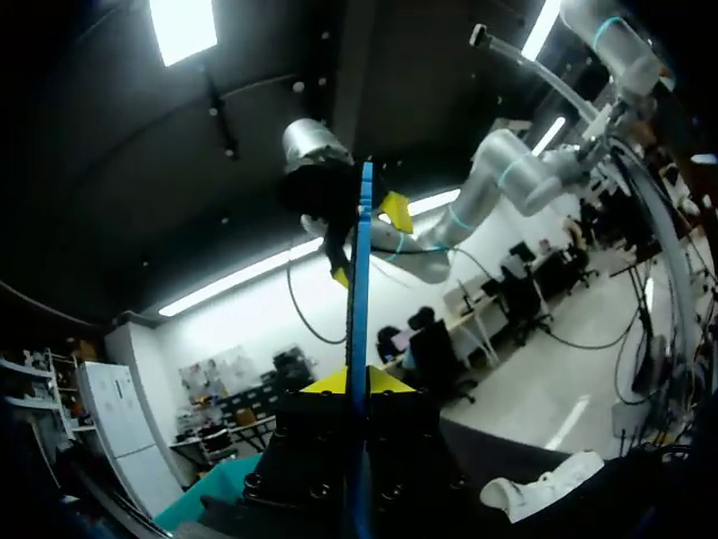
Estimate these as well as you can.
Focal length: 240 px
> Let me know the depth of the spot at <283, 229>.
314.7 cm
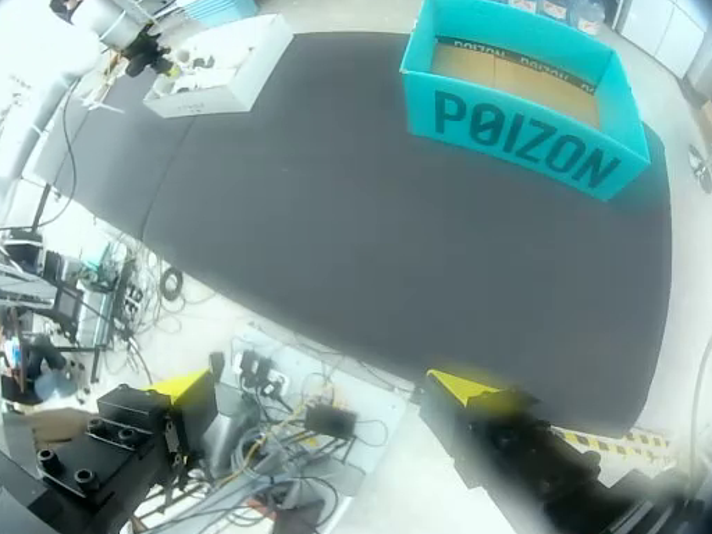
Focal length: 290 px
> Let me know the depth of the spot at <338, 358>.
111.4 cm
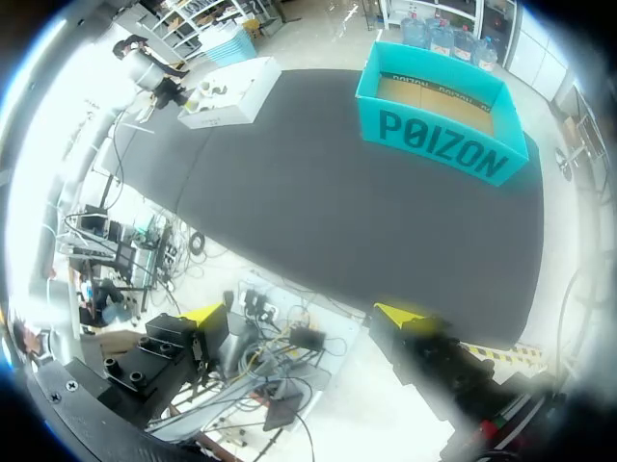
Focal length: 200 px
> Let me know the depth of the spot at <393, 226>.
41.6 cm
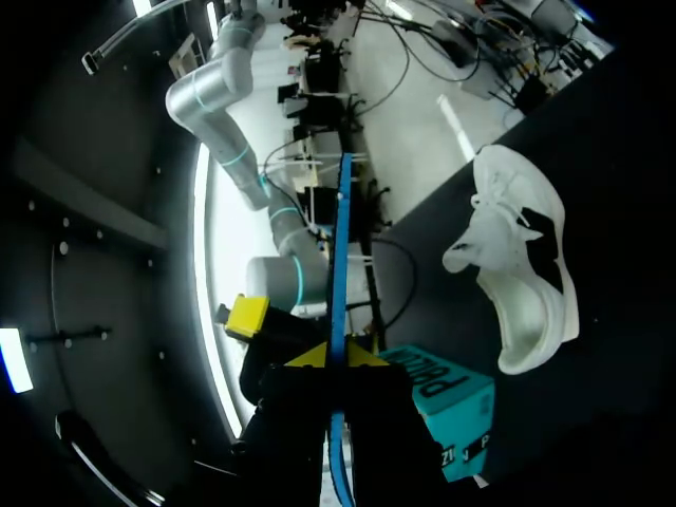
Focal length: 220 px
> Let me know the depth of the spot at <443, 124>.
126.7 cm
